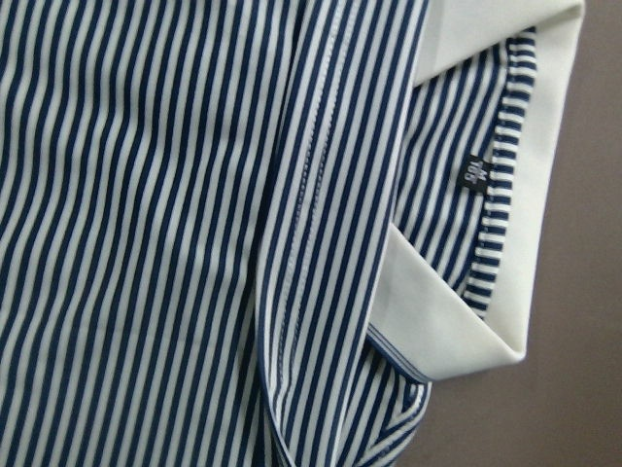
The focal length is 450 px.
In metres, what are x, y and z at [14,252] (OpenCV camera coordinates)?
(-0.115, 0.008, 0.173)

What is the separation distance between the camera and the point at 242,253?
18.5 centimetres

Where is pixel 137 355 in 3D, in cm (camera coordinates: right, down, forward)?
(-7.0, 5.0, 18.1)

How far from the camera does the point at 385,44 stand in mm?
184

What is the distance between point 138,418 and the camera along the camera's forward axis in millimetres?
180

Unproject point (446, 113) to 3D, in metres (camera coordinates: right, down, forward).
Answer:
(0.059, -0.052, 0.196)

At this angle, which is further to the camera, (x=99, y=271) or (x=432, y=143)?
(x=432, y=143)

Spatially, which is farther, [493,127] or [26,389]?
[493,127]

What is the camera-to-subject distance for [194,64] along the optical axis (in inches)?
7.04

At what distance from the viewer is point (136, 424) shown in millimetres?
180

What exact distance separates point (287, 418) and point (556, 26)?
0.670 ft

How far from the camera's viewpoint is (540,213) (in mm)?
199

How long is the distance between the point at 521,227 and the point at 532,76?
2.59 inches

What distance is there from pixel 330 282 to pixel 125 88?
112 millimetres

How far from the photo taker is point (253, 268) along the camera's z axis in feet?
0.609

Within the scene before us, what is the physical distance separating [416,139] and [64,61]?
14.7 cm

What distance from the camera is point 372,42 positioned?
183 mm

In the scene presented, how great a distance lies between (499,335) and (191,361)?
12.9cm

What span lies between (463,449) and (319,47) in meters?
0.186

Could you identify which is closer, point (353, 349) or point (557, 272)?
point (353, 349)

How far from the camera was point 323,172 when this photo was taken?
18.2 cm
